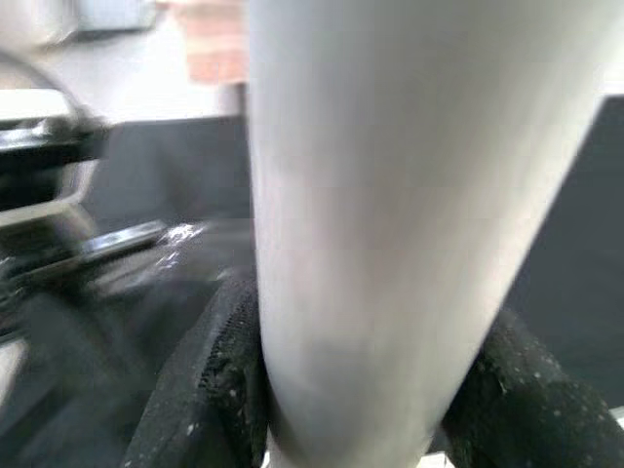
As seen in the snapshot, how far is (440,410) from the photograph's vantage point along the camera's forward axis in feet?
0.214

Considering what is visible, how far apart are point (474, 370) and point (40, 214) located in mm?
177

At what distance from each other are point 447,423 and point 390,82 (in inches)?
2.38

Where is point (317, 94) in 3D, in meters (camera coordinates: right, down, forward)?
(0.001, -0.015, 0.042)

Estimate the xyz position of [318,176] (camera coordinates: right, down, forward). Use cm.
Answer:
(0.1, -0.6, 4.7)

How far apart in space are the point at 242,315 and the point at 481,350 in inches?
1.57

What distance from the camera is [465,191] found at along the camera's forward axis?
46 mm

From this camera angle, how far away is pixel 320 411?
0.197ft

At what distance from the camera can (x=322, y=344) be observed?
0.054 metres

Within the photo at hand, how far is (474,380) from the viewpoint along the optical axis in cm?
6.3

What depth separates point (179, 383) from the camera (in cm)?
5.9

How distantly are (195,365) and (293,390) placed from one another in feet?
0.051

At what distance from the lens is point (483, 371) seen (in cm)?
6.2

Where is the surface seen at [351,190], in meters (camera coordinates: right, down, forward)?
(0.005, -0.005, 0.047)

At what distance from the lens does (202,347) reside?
0.209 ft

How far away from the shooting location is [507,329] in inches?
2.60

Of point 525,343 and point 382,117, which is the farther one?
point 525,343
